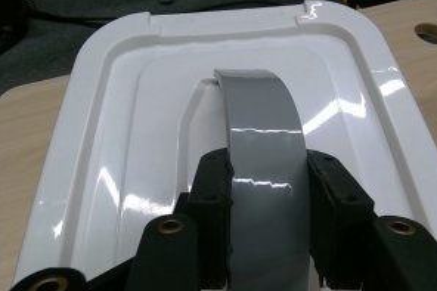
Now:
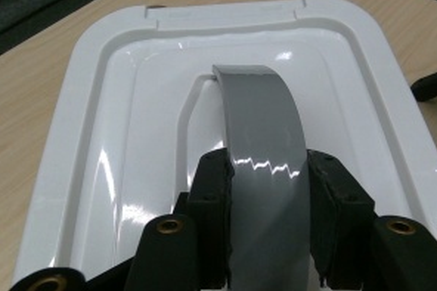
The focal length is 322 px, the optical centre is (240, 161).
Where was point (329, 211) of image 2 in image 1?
on the gripper
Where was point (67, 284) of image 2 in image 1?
on the gripper
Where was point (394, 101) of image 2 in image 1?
moved
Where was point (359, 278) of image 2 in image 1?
on the gripper
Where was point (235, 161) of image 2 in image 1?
moved
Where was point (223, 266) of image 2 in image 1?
on the gripper
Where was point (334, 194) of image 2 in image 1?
on the gripper
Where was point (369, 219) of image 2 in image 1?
on the gripper
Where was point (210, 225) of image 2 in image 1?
on the gripper
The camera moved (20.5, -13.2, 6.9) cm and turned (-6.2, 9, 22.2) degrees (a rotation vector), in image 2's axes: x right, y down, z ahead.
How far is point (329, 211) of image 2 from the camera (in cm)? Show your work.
Same point in image 1: it moves with the camera, so can't triangulate
Estimated depth ≈ 7.7 cm
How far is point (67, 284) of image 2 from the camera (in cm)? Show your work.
Same point in image 1: it moves with the camera, so can't triangulate
Estimated depth ≈ 5.6 cm
